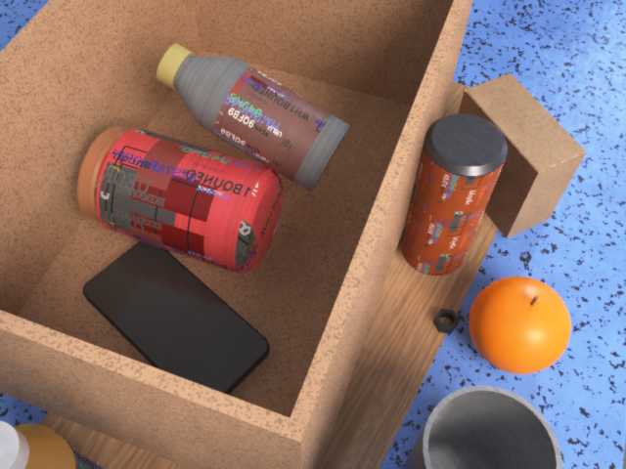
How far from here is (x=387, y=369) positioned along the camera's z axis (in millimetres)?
458

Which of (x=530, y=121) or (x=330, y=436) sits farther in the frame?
(x=530, y=121)

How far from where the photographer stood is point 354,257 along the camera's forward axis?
1.022 feet

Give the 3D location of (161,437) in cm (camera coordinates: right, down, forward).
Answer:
(-8.7, 11.7, 36.4)

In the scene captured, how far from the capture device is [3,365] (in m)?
0.361

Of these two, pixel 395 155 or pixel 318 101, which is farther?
pixel 318 101

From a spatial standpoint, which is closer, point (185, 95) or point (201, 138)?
point (185, 95)

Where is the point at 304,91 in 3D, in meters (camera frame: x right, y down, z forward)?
(-0.008, -0.138, 0.609)

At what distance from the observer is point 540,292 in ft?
1.395

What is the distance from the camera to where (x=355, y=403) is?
17.49 inches

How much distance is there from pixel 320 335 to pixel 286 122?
159 mm

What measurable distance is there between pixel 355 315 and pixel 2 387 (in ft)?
0.844

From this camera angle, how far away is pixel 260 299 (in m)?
0.485

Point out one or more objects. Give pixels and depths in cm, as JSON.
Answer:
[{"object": "box", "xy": [529, 154], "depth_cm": 45.6}, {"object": "phone", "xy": [176, 319], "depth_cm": 46.7}]

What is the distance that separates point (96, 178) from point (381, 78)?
276mm

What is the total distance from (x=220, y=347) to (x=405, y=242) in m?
0.162

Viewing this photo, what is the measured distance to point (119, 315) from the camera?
46.8 centimetres

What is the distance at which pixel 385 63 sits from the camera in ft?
1.867
